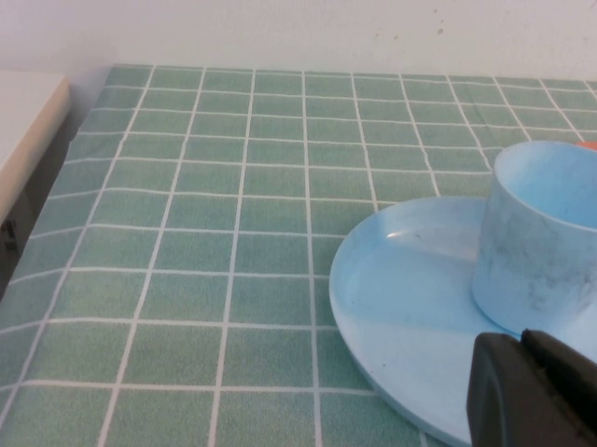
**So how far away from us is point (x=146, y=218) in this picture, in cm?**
40.5 cm

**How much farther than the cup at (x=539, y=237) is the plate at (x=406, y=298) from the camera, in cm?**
6.9 cm

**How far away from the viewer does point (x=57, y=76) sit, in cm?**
57.1 cm

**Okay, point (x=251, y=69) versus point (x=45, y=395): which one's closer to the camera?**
point (x=45, y=395)

